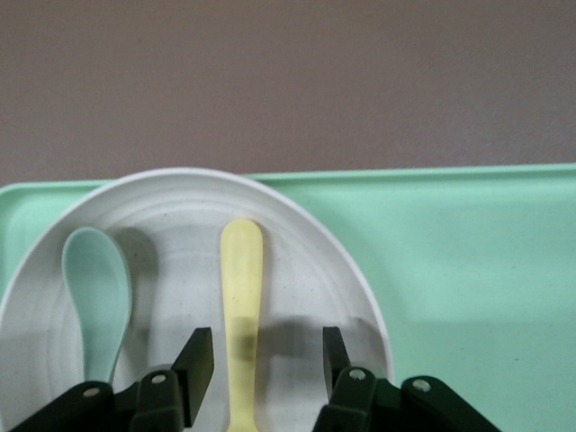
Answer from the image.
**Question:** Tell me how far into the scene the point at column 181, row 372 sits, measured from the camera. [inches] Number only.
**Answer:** 4.8

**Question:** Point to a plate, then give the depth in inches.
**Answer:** column 181, row 202, 7.2 inches

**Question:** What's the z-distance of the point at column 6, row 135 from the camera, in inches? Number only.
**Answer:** 8.3

